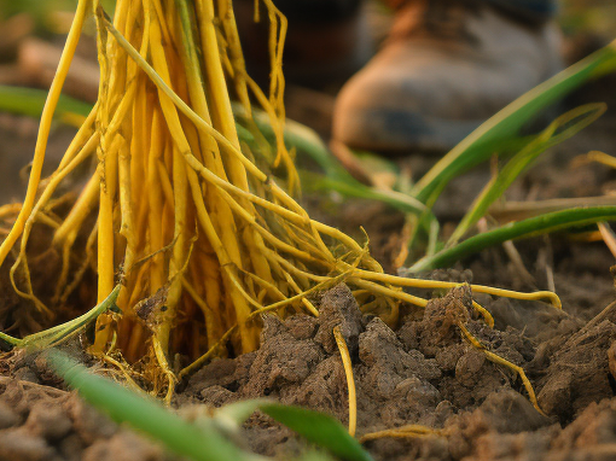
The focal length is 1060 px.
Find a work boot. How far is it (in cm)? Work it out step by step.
Position in the image: (441, 77)
Edge pixels: (332, 129), (555, 25)
Size in the image = sqrt((555 - 332)^2 + (129 - 25)^2) = 246 px
Real size: about 21.3 cm
Depth = focal length * real size / size in the image = 1060 * 21.3 / 246 = 91.8 cm
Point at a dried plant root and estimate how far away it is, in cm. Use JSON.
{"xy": [175, 175], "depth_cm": 61.8}
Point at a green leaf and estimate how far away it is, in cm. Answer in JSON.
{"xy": [556, 226], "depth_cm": 65.8}
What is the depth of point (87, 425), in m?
0.530
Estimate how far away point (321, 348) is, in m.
0.605
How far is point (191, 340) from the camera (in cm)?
66.5
